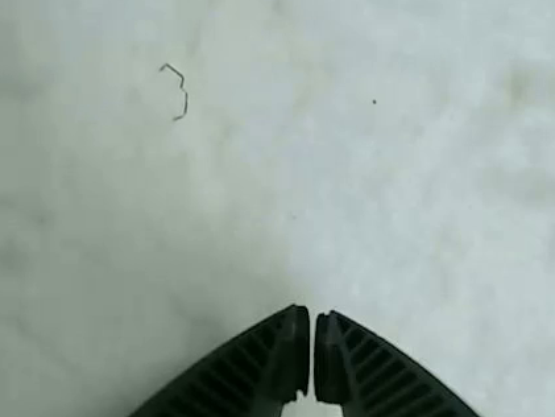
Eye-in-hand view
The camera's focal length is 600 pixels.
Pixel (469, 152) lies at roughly 147mm from the camera.
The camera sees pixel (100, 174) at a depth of 143mm.
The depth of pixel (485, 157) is 147mm.
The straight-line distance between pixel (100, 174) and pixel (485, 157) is 93mm.
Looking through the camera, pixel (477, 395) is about 140mm away.
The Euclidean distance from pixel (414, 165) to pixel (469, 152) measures 15mm.
